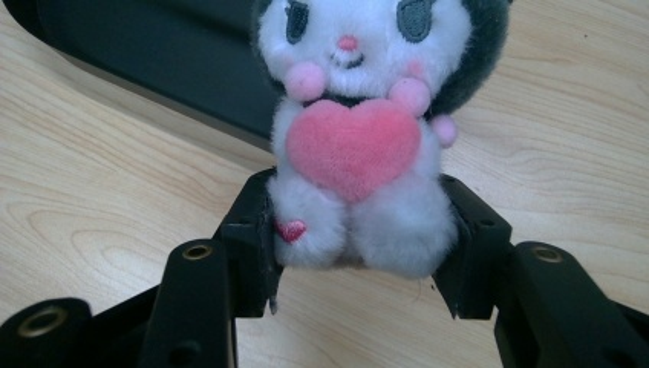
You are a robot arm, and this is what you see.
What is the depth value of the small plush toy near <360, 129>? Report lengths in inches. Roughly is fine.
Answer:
About 3 in.
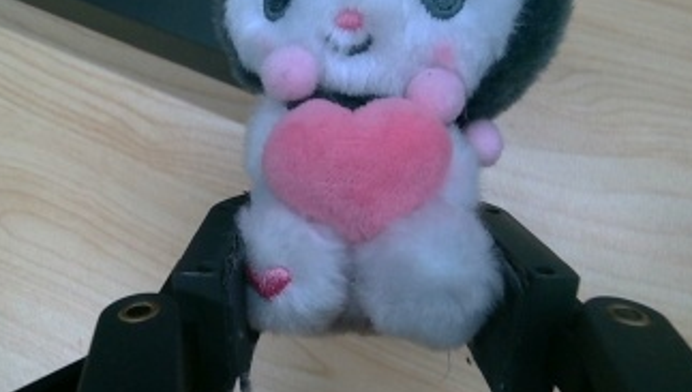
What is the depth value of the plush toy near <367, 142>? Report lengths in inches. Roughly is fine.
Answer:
About 3 in.
